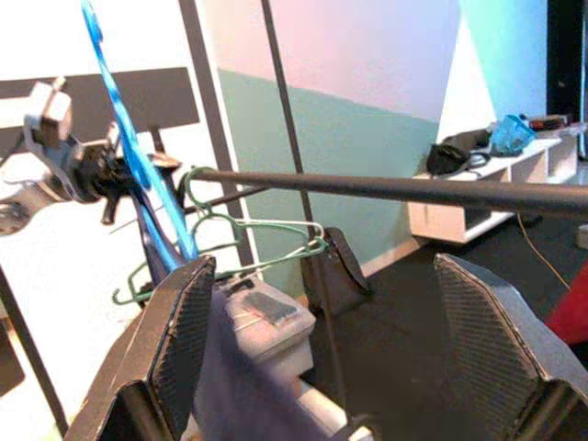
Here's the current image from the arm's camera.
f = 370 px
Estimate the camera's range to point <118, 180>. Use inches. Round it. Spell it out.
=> sixteen inches
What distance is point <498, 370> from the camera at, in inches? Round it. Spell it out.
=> three inches
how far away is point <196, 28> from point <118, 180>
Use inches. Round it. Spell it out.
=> thirty-seven inches
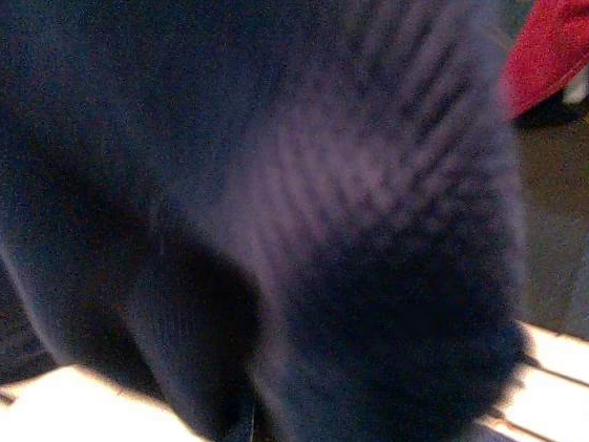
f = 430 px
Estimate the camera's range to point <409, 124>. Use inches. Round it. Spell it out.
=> three inches
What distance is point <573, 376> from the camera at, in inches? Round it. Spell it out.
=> twenty-nine inches
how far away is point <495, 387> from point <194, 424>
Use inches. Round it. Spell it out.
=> two inches
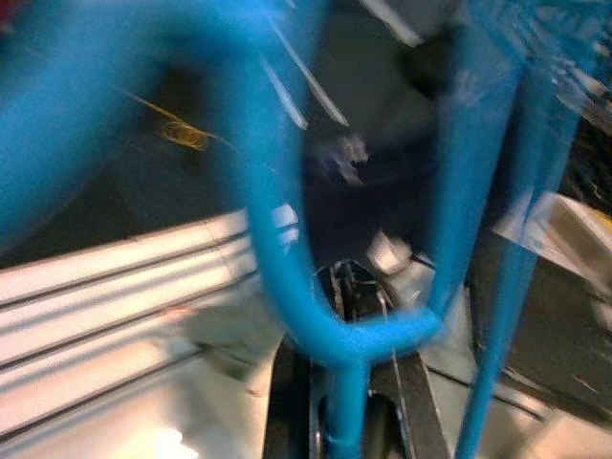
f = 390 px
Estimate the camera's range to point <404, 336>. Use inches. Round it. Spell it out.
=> three inches
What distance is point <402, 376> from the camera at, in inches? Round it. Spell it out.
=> three inches
